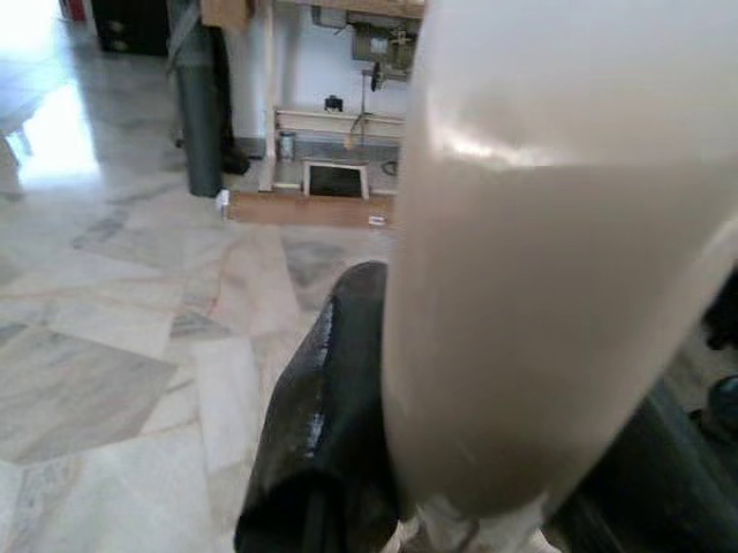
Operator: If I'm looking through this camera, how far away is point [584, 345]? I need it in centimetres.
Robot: 6.1 cm.
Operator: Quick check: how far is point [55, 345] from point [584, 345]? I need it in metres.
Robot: 1.279 m.
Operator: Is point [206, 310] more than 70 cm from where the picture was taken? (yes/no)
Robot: Yes.
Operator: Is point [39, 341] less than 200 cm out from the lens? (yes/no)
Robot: Yes.
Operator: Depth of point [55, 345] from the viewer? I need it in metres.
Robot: 1.083 m.
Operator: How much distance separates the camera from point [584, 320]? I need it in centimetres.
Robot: 6.0 cm.
